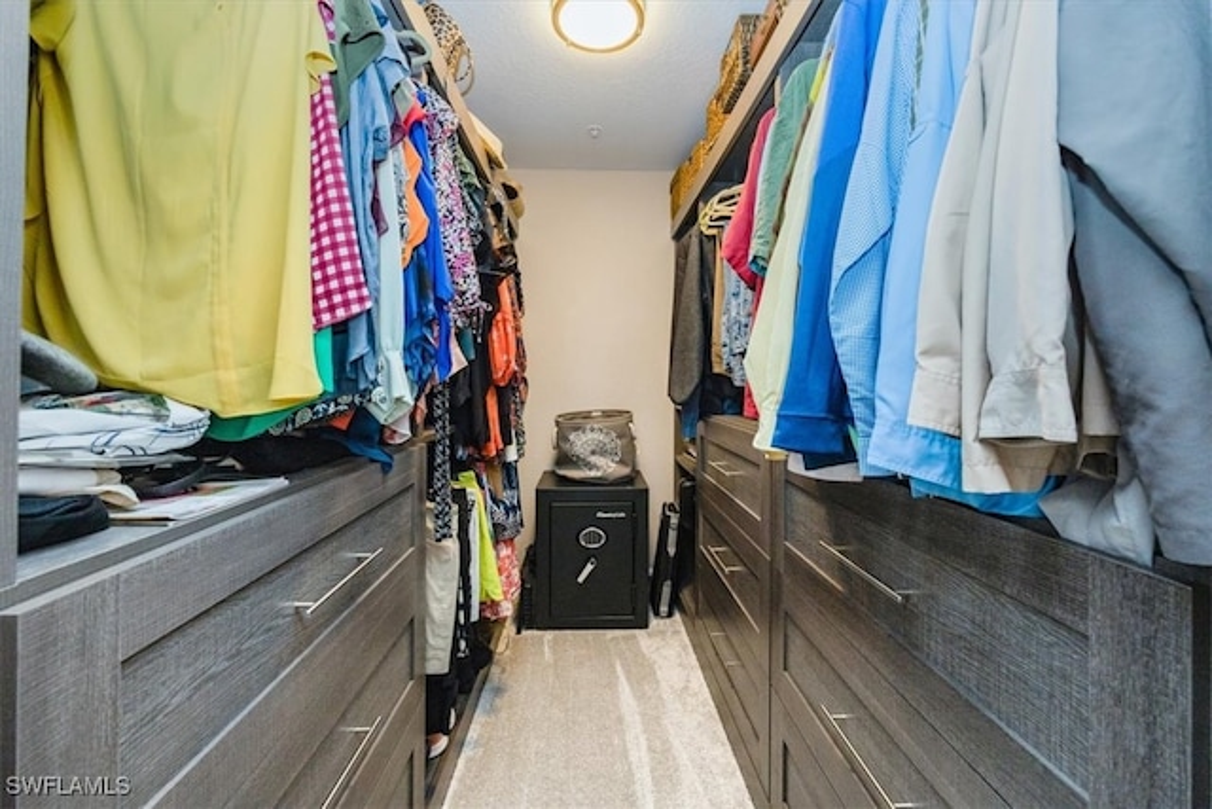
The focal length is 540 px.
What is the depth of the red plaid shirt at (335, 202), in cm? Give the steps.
Endpoints: (330, 77), (338, 324)
True size ≈ 32.5 cm
Size in pixels = √((338 - 330)² + (324 - 77)²) = 247 px
Distance from the camera = focal length · true size / size in pixels = 540 · 32.5 / 247 = 71.1 cm
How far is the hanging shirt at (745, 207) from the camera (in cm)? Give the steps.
Endpoints: (765, 112), (749, 289)
True size ≈ 38.0 cm
Size in pixels = √((765 - 749)² + (289 - 112)²) = 178 px
Distance from the camera = focal length · true size / size in pixels = 540 · 38.0 / 178 = 115.3 cm
